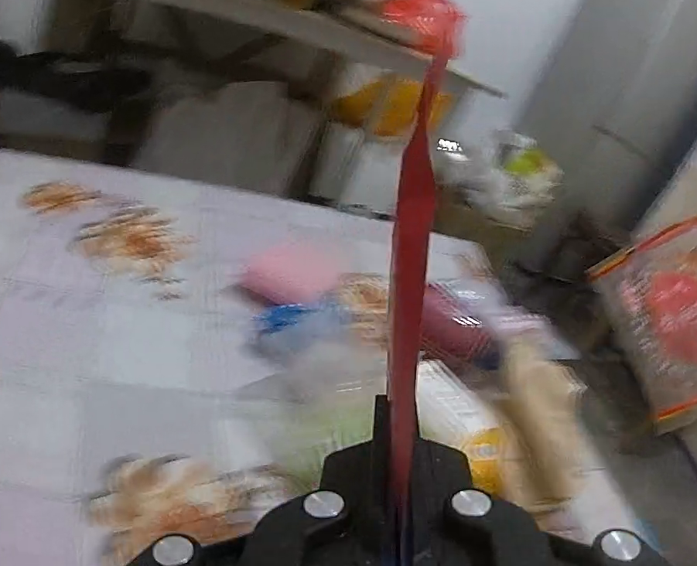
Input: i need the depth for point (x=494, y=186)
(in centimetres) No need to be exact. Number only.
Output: 169
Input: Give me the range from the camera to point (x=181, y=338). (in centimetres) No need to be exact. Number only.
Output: 39
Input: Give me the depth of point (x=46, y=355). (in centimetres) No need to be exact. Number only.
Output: 32
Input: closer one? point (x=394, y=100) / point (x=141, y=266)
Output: point (x=141, y=266)
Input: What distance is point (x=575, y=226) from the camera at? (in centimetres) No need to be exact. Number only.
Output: 170
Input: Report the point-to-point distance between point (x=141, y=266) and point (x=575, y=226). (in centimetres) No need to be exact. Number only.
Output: 167
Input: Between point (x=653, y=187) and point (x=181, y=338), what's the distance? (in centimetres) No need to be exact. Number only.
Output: 214
